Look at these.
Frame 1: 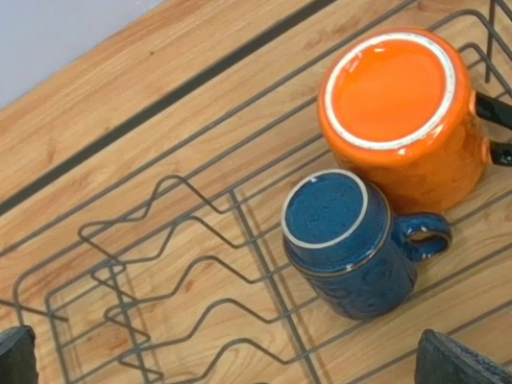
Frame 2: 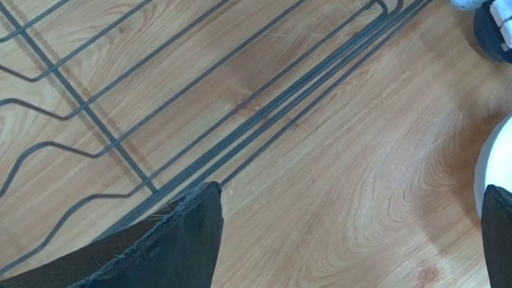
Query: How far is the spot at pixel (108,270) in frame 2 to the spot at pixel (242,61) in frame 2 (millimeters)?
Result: 289 mm
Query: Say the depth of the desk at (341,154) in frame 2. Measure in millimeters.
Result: 361 mm
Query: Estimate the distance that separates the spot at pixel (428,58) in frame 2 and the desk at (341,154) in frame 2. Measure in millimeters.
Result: 96 mm
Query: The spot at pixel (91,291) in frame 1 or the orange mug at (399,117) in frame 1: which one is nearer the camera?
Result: the orange mug at (399,117) in frame 1
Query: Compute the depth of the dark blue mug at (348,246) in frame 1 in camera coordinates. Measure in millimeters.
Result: 356 mm
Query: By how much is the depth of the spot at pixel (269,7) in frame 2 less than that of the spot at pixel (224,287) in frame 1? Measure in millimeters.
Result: 117 mm
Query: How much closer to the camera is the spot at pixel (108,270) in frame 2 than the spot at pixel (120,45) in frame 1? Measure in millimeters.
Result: 535 mm
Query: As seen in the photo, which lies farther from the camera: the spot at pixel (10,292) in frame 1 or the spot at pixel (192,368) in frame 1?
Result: the spot at pixel (10,292) in frame 1
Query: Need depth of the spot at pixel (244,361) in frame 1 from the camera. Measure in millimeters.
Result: 460 mm
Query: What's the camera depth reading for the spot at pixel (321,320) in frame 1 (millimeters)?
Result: 452 mm
